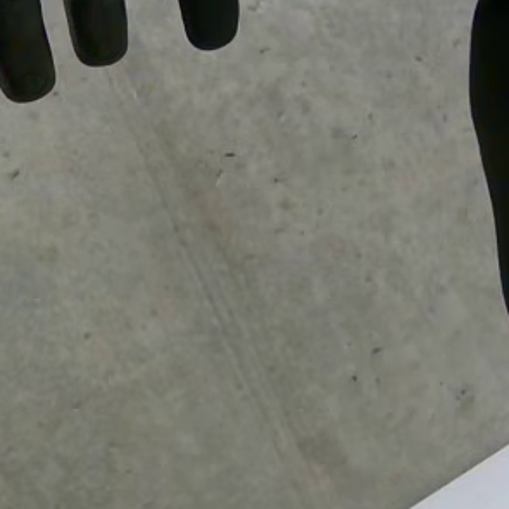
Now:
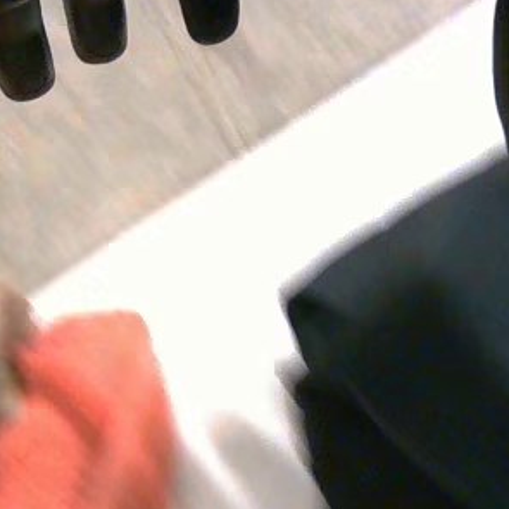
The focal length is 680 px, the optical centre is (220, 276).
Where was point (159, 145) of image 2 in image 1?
out of view
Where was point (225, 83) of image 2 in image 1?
[324, 488]
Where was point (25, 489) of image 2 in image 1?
out of view
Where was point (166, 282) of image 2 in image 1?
out of view
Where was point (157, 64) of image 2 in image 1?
[268, 472]
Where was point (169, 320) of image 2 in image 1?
out of view
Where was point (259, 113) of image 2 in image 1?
out of view
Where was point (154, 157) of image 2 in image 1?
out of view
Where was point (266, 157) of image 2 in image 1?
out of view
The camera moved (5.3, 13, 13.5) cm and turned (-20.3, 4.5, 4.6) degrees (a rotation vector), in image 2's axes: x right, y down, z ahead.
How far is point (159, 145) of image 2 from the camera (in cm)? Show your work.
Same point in image 1: out of view, so can't triangulate
Depth by eye ≈ 60.5 cm
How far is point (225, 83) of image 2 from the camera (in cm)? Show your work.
Same point in image 1: (324, 488)
Lens distortion: small
Corrected for the turn = (324, 488) rotated by (20.3, -4.5, -4.6) degrees = (273, 234)
Parallax in y = 234 - 83 = 151 px
Pixels from centre = 234 - 276 = -42 px
Depth = (focal length * move down - pixels from centre * move ahead) / parallax = (680 * 13 - (-42) * 13.5) / 151 = (8840 - (-567)) / 151 = 9407 / 151 = 62.3 cm
